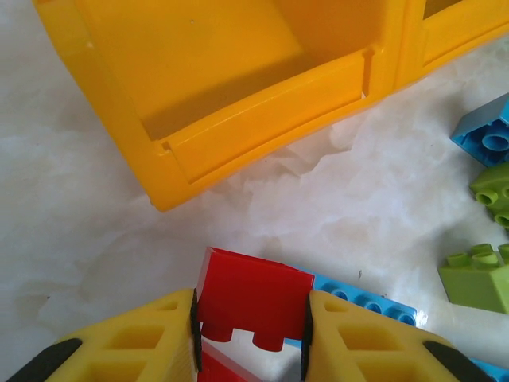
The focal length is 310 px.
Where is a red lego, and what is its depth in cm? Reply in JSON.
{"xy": [255, 294], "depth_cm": 8.4}
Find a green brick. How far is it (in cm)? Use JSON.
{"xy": [474, 278], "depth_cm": 14.5}
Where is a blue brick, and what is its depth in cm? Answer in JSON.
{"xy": [481, 133], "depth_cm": 17.9}
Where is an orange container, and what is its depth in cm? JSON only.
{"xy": [199, 87], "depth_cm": 16.3}
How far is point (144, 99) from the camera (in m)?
0.157
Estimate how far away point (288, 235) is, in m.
0.157
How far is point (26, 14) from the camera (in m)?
0.157
